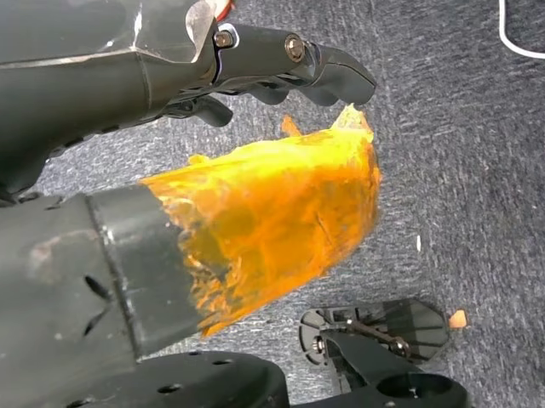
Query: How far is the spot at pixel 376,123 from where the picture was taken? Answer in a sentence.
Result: That's 61.5cm.
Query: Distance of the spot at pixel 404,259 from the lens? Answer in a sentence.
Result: It's 57.6cm away.
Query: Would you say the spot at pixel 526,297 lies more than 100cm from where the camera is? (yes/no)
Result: No.
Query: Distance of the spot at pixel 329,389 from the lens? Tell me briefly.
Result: 61.3cm.
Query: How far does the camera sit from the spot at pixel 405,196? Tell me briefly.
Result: Roughly 58.3cm from the viewpoint.
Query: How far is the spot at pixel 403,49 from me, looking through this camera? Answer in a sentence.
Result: I'd say 60.7cm.
